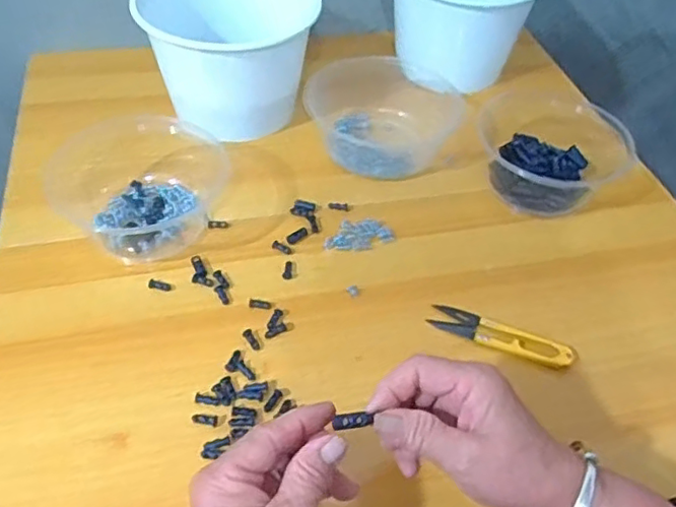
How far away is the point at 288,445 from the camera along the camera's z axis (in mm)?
316

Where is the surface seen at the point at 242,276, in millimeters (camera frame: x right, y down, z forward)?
(-73, 18, 474)

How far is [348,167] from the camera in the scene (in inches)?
21.98

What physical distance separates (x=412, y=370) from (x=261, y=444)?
85 millimetres

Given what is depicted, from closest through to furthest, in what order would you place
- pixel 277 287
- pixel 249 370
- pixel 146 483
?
pixel 146 483
pixel 249 370
pixel 277 287

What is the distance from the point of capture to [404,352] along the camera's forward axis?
43.9 centimetres

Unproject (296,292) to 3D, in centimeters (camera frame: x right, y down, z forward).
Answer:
(-3.1, 2.9, 46.8)

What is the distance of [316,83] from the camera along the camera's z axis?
609 millimetres

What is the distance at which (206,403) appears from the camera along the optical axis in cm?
40.3

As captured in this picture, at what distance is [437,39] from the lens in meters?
0.626

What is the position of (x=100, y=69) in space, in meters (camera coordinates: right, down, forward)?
(-0.239, -0.185, 0.628)

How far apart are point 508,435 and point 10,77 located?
67.8cm

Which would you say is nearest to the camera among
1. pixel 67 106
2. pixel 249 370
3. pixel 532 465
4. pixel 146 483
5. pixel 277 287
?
pixel 532 465

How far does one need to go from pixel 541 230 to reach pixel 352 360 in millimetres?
200

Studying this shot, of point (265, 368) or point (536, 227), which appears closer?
point (265, 368)

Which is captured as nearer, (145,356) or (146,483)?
(146,483)

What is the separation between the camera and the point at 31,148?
21.79 inches

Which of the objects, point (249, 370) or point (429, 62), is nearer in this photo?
point (249, 370)

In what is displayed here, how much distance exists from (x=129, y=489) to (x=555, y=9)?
2.179ft

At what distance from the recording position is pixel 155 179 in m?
0.513

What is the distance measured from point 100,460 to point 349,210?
0.881ft

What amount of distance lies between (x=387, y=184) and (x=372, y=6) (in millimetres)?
265

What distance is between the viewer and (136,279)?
468mm
